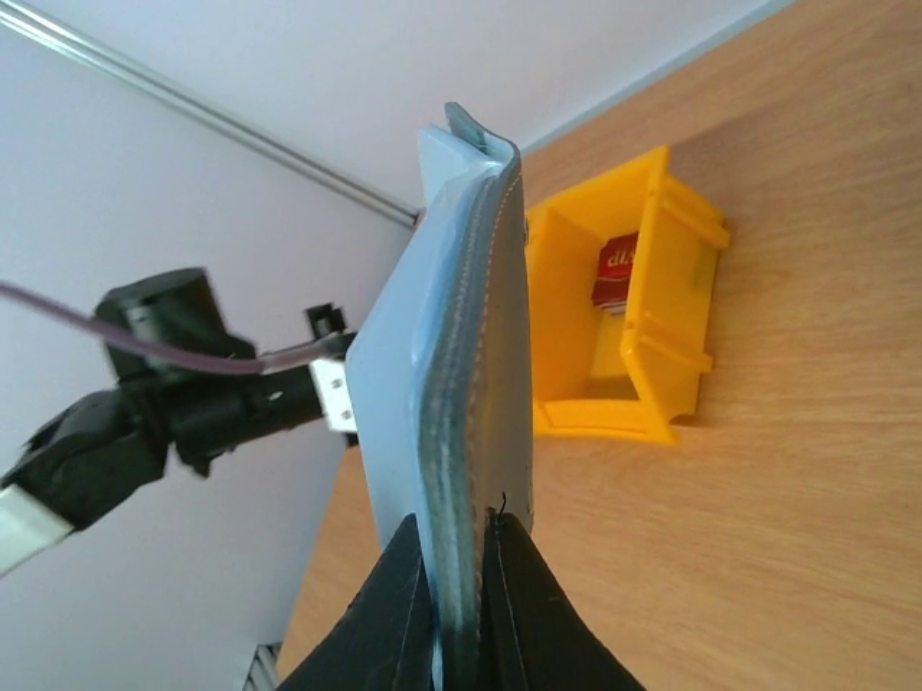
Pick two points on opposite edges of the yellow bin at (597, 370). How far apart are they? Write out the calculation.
Physical size ≈ 18.0 cm
Opposite edges: (619, 436), (630, 163)
Size in pixels = √((630 - 619)² + (436 - 163)²) = 273 px
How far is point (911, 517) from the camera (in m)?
0.245
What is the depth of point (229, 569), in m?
0.825
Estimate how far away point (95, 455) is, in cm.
35.0
